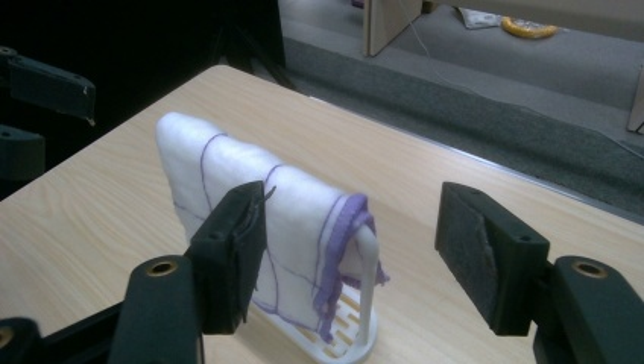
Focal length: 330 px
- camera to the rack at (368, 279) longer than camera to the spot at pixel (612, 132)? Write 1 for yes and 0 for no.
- 0
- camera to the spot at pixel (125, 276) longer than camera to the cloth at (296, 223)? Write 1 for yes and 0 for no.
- 1
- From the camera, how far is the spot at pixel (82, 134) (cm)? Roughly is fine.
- Its depth is about 129 cm.
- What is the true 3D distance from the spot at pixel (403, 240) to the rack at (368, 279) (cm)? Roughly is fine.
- Just about 19 cm.
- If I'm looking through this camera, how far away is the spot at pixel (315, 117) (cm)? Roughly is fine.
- Approximately 49 cm.
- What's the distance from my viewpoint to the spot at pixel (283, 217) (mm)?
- 158 mm.
